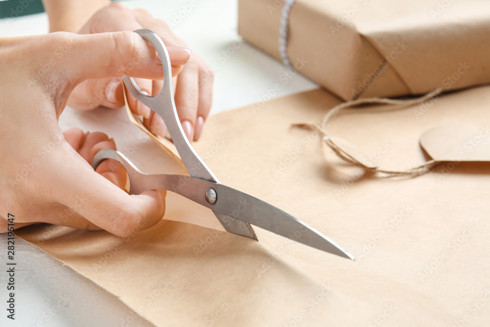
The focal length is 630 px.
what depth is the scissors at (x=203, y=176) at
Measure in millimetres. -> 336 mm
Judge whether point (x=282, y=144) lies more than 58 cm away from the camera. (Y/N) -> N
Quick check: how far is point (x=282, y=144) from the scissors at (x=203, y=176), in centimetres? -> 12.7 cm
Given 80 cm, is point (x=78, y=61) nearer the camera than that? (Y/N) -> Y
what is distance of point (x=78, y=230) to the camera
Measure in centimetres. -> 36.3 cm
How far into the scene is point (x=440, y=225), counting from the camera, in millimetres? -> 365 mm
